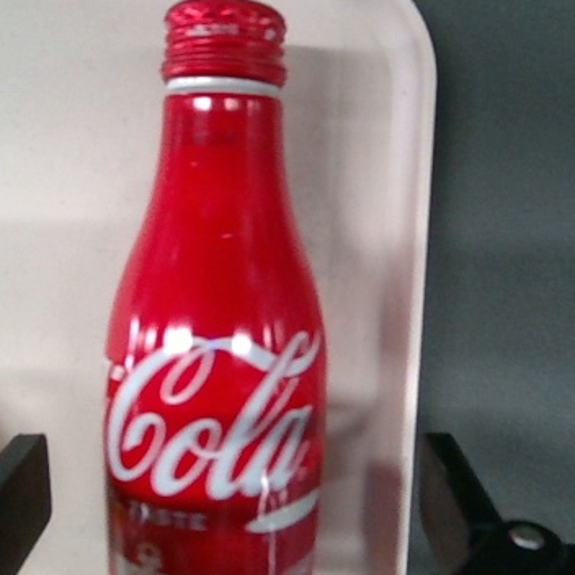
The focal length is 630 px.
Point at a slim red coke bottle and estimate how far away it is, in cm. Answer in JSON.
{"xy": [214, 423], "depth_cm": 12.6}
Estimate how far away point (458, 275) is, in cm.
17.5
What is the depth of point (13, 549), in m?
0.120
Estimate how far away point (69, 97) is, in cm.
17.7
